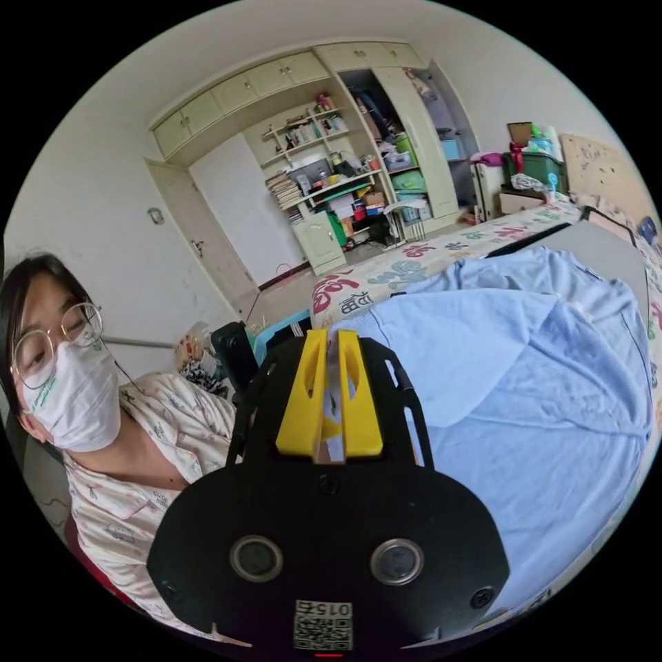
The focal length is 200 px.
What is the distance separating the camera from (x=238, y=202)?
268.7 cm

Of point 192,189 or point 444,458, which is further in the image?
point 192,189

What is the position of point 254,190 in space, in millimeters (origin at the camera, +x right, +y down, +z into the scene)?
(-1304, -2446, 2630)

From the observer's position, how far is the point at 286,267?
3473mm

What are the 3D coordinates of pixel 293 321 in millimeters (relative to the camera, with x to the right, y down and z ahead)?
(-260, -92, 1303)

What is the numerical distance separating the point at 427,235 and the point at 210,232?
3.269 m

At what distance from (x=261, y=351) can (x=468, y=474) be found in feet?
4.193

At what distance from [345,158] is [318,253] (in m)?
1.616

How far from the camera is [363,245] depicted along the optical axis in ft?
9.597

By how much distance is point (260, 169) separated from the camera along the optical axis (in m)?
2.441

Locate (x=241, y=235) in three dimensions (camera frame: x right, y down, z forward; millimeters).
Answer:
(-1613, -1771, 2998)

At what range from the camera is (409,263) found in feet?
2.216

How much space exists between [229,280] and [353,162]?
2550mm

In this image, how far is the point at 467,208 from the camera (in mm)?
2219

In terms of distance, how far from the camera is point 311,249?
8.562 ft

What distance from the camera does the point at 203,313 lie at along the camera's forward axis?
180.5 cm

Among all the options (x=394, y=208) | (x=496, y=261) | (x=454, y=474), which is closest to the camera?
(x=454, y=474)

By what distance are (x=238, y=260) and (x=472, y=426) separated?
12.320ft

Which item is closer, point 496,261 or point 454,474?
point 454,474

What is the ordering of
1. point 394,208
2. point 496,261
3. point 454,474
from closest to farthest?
point 454,474 < point 496,261 < point 394,208

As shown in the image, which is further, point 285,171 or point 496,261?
point 285,171

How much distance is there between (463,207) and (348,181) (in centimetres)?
185.4

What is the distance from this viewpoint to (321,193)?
2.217 m
